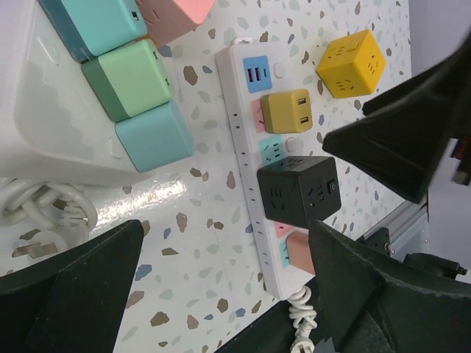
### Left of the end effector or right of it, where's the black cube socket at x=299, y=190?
right

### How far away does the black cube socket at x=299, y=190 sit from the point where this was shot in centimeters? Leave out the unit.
26.7

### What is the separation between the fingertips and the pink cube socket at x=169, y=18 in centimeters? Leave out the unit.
14.5

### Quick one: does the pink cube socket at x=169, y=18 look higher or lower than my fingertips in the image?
higher

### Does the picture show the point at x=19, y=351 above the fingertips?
no

